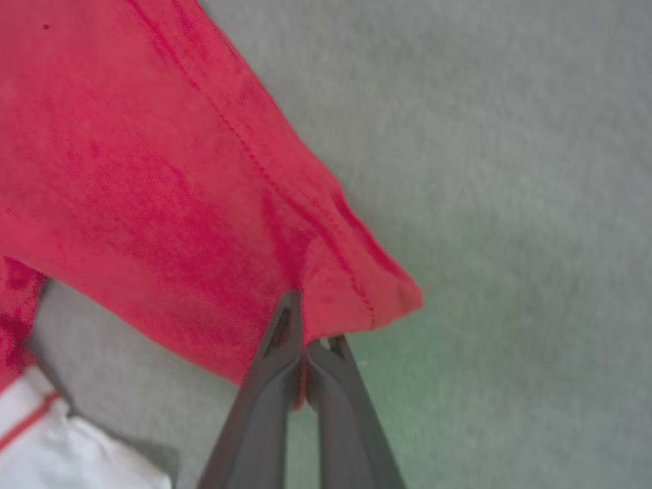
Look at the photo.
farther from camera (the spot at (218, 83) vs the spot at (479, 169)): the spot at (479, 169)
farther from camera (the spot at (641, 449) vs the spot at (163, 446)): the spot at (641, 449)
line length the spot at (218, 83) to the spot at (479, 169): 9.5 cm
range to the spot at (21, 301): 11.1 cm
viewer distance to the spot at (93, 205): 11.0 cm
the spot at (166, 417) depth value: 11.8 cm
